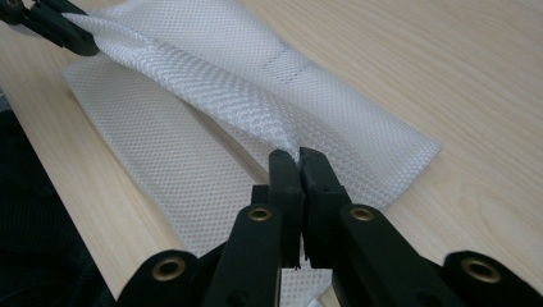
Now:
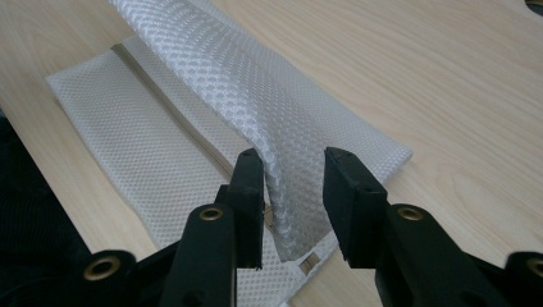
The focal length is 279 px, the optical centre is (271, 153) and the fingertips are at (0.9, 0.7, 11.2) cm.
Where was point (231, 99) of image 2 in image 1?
[244, 111]
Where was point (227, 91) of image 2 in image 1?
[240, 106]
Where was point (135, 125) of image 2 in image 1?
[153, 119]
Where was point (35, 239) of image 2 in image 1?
[37, 240]
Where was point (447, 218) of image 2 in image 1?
[471, 243]
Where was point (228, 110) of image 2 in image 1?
[244, 122]
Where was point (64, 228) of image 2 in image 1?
[68, 230]
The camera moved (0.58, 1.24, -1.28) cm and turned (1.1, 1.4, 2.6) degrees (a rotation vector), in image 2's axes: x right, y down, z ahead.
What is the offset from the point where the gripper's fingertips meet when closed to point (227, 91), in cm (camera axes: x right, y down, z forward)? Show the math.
Match in image 1: (240, 106)
Lens distortion: small
Without the rotation = (240, 106) rotated by (-1.1, -1.4, -2.6) degrees = (231, 113)
Shift in y = 113 - 91 = 22 px
Pixels from centre = 113 - 153 = -40 px
Depth = (focal length * move down - pixels from centre * move ahead) / shift = (279 * 1.24 - (-40) * (-1.28)) / 22 = (345.96 - 51.2) / 22 = 294.76 / 22 = 13.4 cm
Right of the camera = (x - centre x) * depth / focal length = (227 - 271) * 13.4 / 279 = -2.1 cm
Down from the camera = (y - centre y) * depth / focal length = (91 - 153) * 13.4 / 279 = -3.0 cm
From the fingertips = (right, down, depth) - fingertips = (-2.1, -3.0, 13.4) - (0.9, 0.7, 11.2) = (-3.0, -3.7, 2.2) cm
Would closing now pinch that exact spot? no
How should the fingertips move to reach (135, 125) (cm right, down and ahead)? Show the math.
Match in image 1: (153, 119)
Lens distortion: small
Without the rotation = (153, 119) rotated by (-1.1, -1.4, -2.6) degrees = (144, 130)
Shift in x = 144 - 135 = 9 px, too small to triangulate
Estimated depth ≈ 26.8 cm
Right of the camera = (x - centre x) * depth / focal length = (135 - 271) * 26.8 / 279 = -13.1 cm
Down from the camera = (y - centre y) * depth / focal length = (125 - 153) * 26.8 / 279 = -2.7 cm
From the fingertips = (right, down, depth) - fingertips = (-13.1, -2.7, 26.8) - (0.9, 0.7, 11.2) = (-14.0, -3.4, 15.6) cm
Would closing now pinch that exact spot? no
